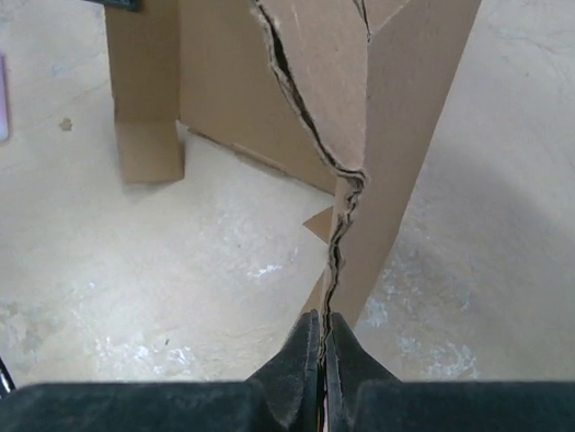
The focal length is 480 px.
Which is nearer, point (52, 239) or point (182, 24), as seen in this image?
point (182, 24)

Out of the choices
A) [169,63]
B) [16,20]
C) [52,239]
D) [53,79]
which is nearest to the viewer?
[169,63]

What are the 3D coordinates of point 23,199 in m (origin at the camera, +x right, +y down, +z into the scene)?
(-0.260, -0.016, 0.494)

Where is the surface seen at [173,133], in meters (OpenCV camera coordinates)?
(-0.108, -0.079, 0.468)

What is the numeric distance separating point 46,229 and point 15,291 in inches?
2.45

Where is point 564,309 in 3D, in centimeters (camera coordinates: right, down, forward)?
(23.6, 8.0, 38.2)

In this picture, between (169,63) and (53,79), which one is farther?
(53,79)

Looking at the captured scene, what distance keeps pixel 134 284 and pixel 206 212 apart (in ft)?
0.303

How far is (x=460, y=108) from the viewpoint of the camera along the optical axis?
464 mm

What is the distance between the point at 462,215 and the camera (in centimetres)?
42.4

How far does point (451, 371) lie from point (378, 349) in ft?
0.205

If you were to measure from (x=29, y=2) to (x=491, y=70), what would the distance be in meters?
0.537

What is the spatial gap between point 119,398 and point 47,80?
0.589m

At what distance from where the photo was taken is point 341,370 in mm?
93

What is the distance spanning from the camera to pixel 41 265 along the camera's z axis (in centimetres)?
46.5

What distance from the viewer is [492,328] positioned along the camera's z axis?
386mm

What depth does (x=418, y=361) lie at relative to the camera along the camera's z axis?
385 millimetres

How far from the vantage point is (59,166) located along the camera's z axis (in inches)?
19.77

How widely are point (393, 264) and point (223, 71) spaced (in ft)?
0.729

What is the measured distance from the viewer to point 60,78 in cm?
54.3

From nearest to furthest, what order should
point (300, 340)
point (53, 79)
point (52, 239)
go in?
point (300, 340), point (52, 239), point (53, 79)

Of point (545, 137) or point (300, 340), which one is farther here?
point (545, 137)

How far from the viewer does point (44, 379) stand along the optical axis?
16.75 inches
